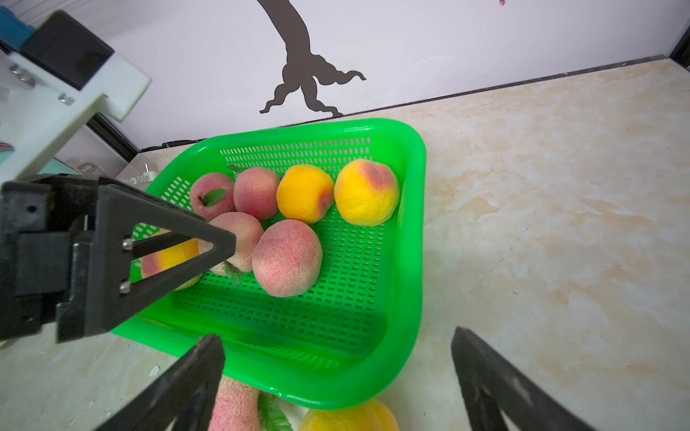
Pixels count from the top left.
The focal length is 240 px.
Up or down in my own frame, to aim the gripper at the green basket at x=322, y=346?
down

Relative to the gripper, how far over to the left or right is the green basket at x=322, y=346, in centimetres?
left by 1.7

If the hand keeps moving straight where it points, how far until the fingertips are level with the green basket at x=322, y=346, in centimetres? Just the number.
10.2

